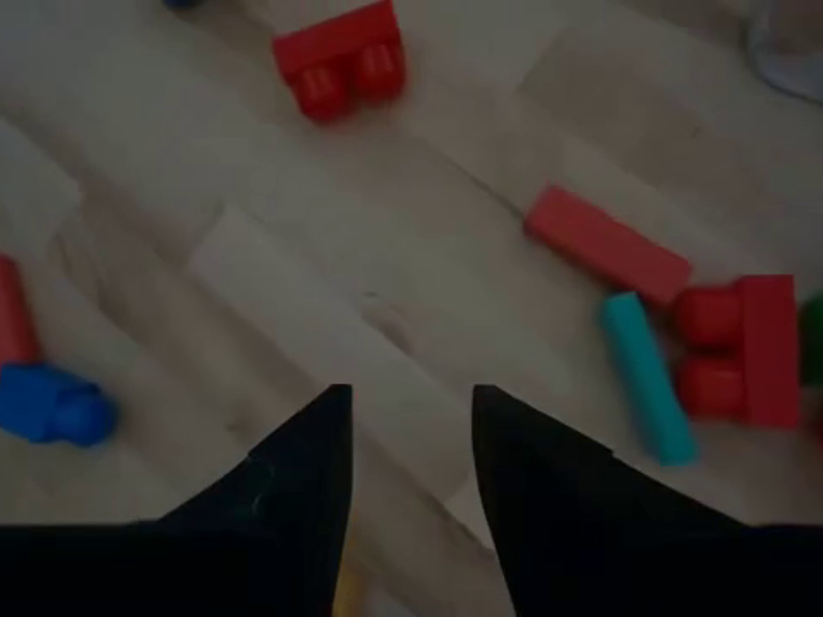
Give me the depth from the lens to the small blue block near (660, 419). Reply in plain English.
The small blue block near (660, 419) sits about 23.8 cm away.
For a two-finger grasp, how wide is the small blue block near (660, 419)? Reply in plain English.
About 1.8 cm across.
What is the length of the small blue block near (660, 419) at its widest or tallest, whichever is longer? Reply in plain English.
My estimate is 7.6 cm.
